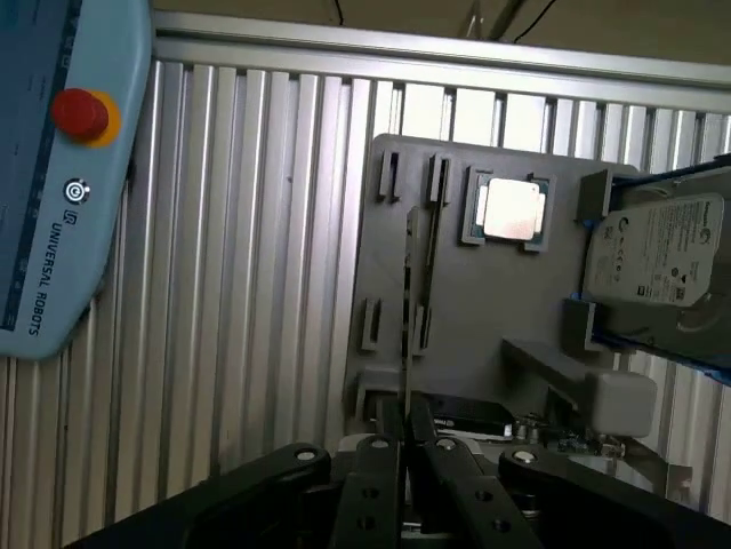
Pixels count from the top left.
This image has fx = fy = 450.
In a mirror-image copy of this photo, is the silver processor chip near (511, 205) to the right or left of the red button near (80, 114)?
left
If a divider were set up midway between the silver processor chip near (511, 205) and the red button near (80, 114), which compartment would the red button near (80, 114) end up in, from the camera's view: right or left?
left
